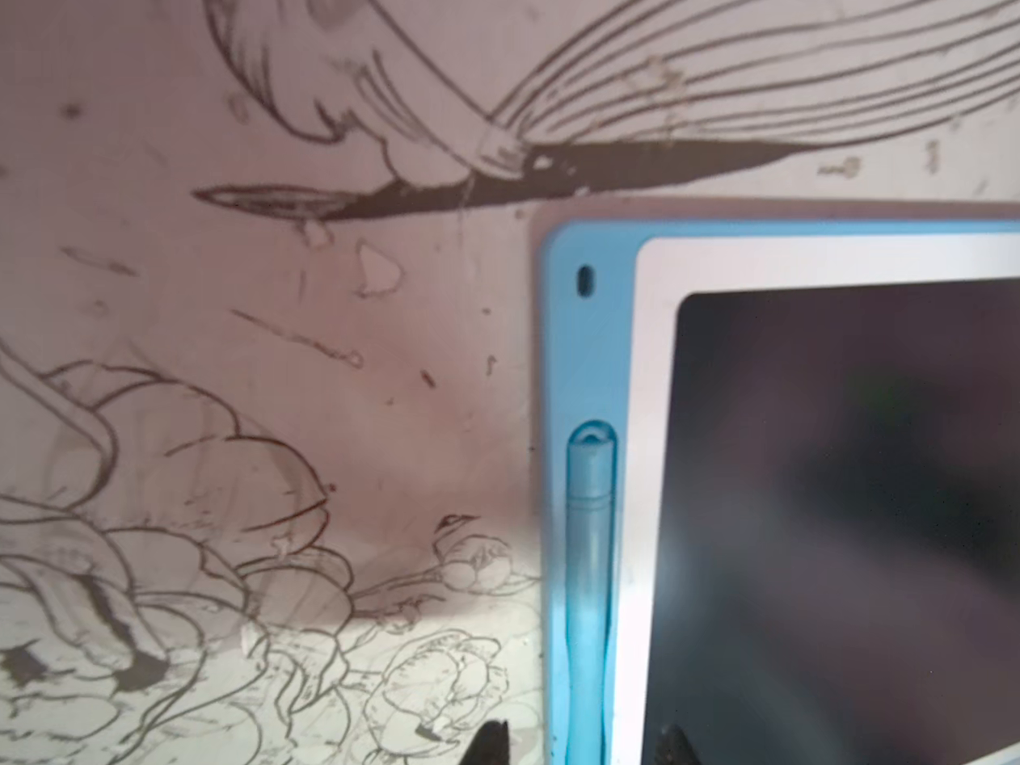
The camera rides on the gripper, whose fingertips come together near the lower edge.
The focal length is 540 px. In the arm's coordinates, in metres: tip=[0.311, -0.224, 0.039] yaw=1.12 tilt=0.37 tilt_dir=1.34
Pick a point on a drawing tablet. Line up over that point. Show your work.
Drawing tablet: pixel (914, 456)
Spot straight below the gripper: (543, 652)
Error right in the image ≈ 0.095 m
Error up in the image ≈ 0.031 m
Image right, in the arm's axes = (cos(yaw), sin(yaw)) = (cos(1.12), sin(1.12)) = (0.436, 0.900)
Image up, in the arm's axes = (-sin(yaw), cos(yaw)) = (-0.900, 0.436)
Move = error right × image right + error up × image up = 0.095 × (0.436, 0.900) + 0.031 × (-0.900, 0.436) = (0.014, 0.099) m
Goal = tip + move = (0.311, -0.224) + (0.014, 0.099) = (0.325, -0.125) m
Distance to move = √(0.014² + 0.099²) = 0.100 m
Lined up to begin with (within 0.02 m)? 0.100 ≥ 0.02, so no
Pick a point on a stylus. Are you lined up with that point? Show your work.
Stylus: pixel (591, 446)
Spot straight below the gripper: (543, 652)
Error right in the image ≈ 0.010 m
Error up in the image ≈ 0.045 m
Image right, in the arm's axes = (cos(yaw), sin(yaw)) = (cos(1.12), sin(1.12)) = (0.436, 0.900)
Image up, in the arm's axes = (-sin(yaw), cos(yaw)) = (-0.900, 0.436)
Move = error right × image right + error up × image up = 0.010 × (0.436, 0.900) + 0.045 × (-0.900, 0.436) = (-0.036, 0.029) m
Goal = tip + move = (0.311, -0.224) + (-0.036, 0.029) = (0.275, -0.195) m
Distance to move = √((-0.036)² + 0.029²) = 0.046 m
Lined up (within 0.02 m)? 0.046 ≥ 0.02, so no
